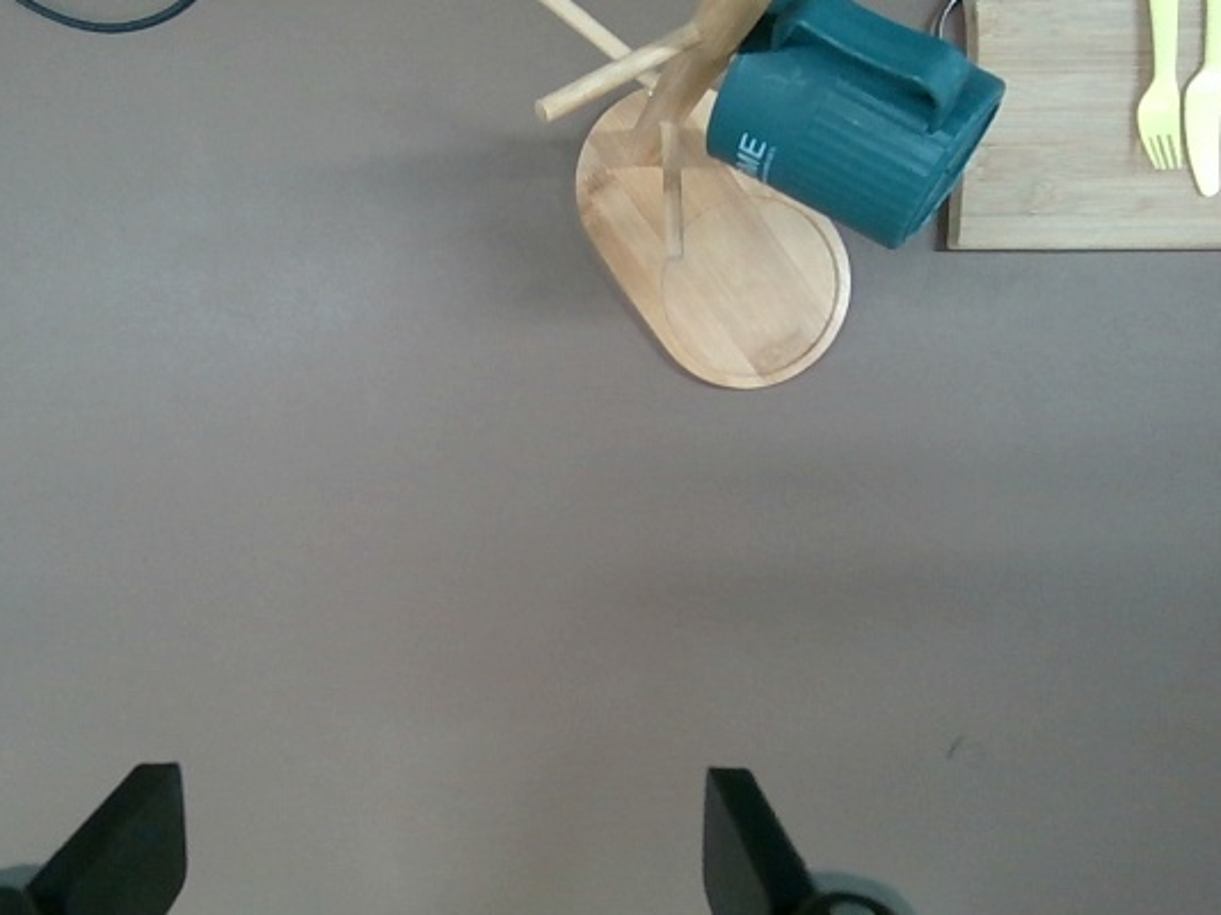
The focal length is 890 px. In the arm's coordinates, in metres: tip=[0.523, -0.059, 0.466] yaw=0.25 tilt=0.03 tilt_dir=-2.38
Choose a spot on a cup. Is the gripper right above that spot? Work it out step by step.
Cup: pixel (854, 110)
Spot straight below the gripper: (503, 504)
Error right in the picture: about 0.148 m
Error up in the picture: about 0.188 m
Picture right, in the arm's axes = (cos(yaw), sin(yaw)) = (cos(0.25), sin(0.25)) = (0.969, 0.247)
Picture up, in the arm's axes = (-sin(yaw), cos(yaw)) = (-0.247, 0.969)
Move = error right * picture right + error up * picture up = 0.148 * (0.969, 0.247) + 0.188 * (-0.247, 0.969) = (0.097, 0.219) m
Goal = tip + move = (0.523, -0.059) + (0.097, 0.219) = (0.620, 0.160) m
Length of the move = sqrt(0.097^2 + 0.219^2) = 0.240 m
Lined up (within 0.02 m)? 0.240 >= 0.02, so no
